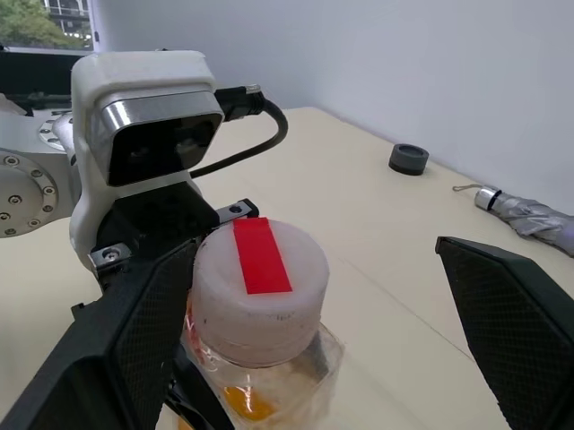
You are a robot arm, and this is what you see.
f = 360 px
How much distance separates the camera from pixel <150, 86>?
A) 40 millimeters B) 117 millimeters C) 23 millimeters D) 68 millimeters
B
what depth is pixel <88, 149> at
A) 91 millimeters B) 203 millimeters C) 136 millimeters D) 304 millimeters
C
Tell me whether pixel <420, 178> is closer to the camera than pixel <217, 296>.
A) Yes B) No
B
Under 170 millimeters from the camera, the cap seen at <259, 292>?
A) Yes B) No
A
How far back from the lens is pixel <185, 157>?
A) 85 millimeters B) 474 millimeters C) 151 millimeters D) 267 millimeters
C
From the camera, how far is pixel <473, 227>?
A) 506 millimeters B) 271 millimeters C) 146 millimeters
A
What is the distance between the camera and pixel <143, 120>?
A) 112 millimeters B) 194 millimeters
A
